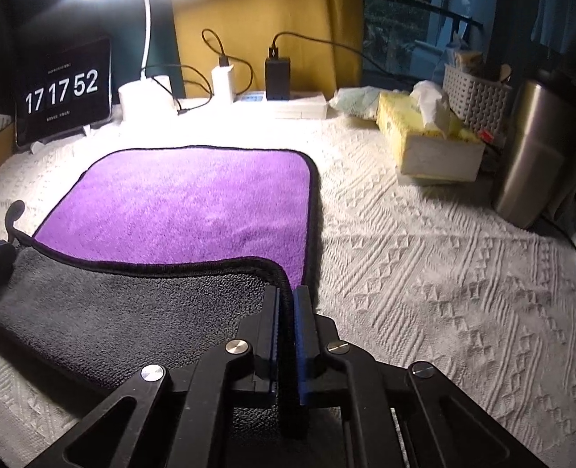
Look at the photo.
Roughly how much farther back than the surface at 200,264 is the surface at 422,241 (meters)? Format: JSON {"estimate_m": 0.032}
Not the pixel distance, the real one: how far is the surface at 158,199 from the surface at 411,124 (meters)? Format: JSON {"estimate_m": 0.258}
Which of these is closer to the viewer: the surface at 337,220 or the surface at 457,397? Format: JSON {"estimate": "surface at 457,397"}
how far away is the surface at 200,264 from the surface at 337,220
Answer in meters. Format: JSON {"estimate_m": 0.121}
